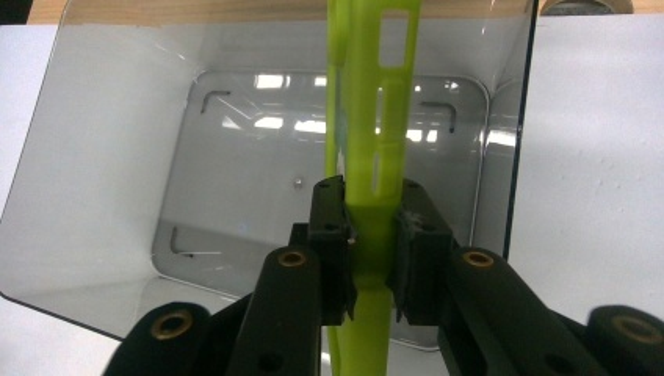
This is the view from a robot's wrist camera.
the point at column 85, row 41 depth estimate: 19.3 centimeters
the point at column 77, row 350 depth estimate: 26.9 centimeters
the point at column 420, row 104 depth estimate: 21.7 centimeters
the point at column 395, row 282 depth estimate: 8.6 centimeters
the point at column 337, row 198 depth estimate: 9.3 centimeters
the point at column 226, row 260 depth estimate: 24.1 centimeters
